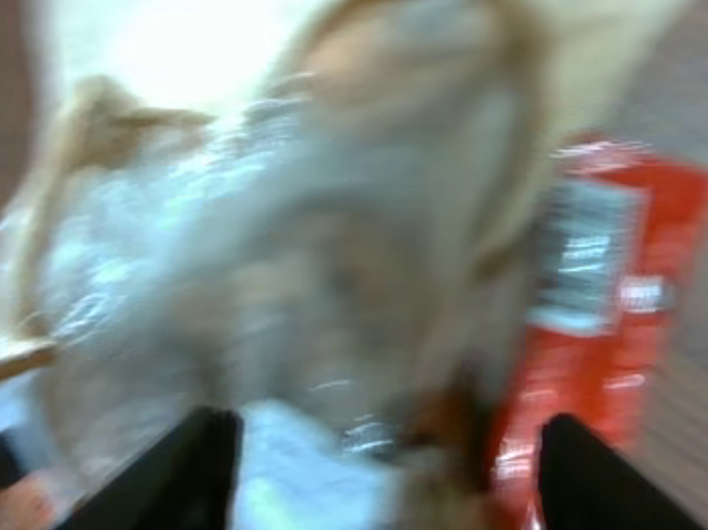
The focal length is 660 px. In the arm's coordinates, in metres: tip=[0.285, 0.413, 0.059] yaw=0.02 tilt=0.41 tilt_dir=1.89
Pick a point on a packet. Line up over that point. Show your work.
Packet: at (632, 199)
Spot straight below the gripper: (419, 358)
Offset right in the picture: about 0.045 m
Offset up in the picture: about 0.034 m
Picture right, in the arm's axes = (cos(yaw), sin(yaw)) = (cos(0.02), sin(0.02)) = (1.000, 0.020)
Picture up, in the arm's axes = (-sin(yaw), cos(yaw)) = (-0.020, 1.000)
Move = offset right * picture right + offset up * picture up = 0.045 * (1.000, 0.020) + 0.034 * (-0.020, 1.000) = (0.044, 0.035) m
Target = tip + move = (0.285, 0.413) + (0.044, 0.035) = (0.329, 0.448) m
Distance to move = sqrt(0.044^2 + 0.035^2) = 0.056 m
Lined up to begin with (within 0.02 m)? 0.056 >= 0.02, so no
